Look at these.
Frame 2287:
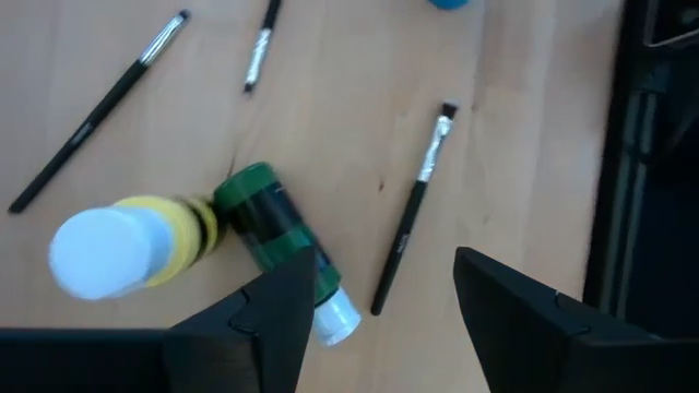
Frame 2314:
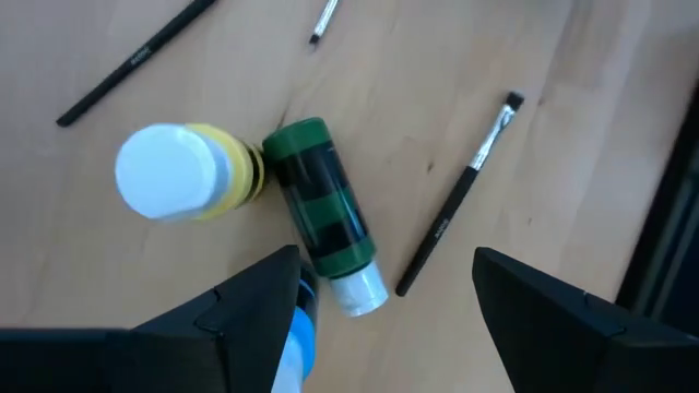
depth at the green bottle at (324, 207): 168 millimeters
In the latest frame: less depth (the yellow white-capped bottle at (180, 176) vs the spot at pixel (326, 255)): the yellow white-capped bottle at (180, 176)
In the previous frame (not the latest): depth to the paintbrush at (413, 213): 208 millimeters
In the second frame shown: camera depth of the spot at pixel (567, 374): 66 millimeters
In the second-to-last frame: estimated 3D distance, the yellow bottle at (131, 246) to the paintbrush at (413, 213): 146 millimeters
